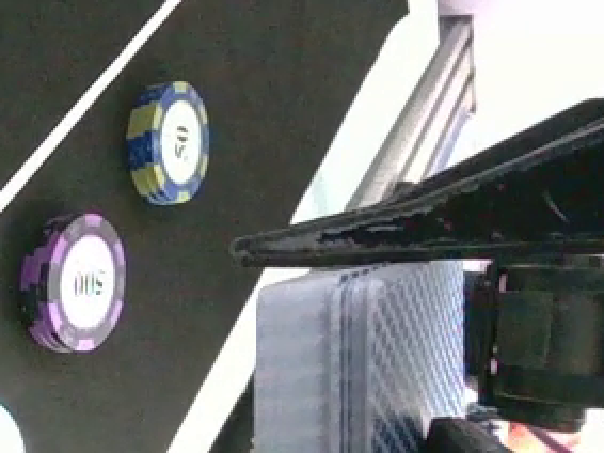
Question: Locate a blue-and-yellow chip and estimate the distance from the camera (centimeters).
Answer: column 169, row 146, 30 centimeters

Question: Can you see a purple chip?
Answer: Yes.

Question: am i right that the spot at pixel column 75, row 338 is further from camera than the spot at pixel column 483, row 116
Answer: No.

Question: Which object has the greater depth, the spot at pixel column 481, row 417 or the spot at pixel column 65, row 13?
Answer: The spot at pixel column 481, row 417.

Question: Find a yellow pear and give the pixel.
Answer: Yellow pear not visible.

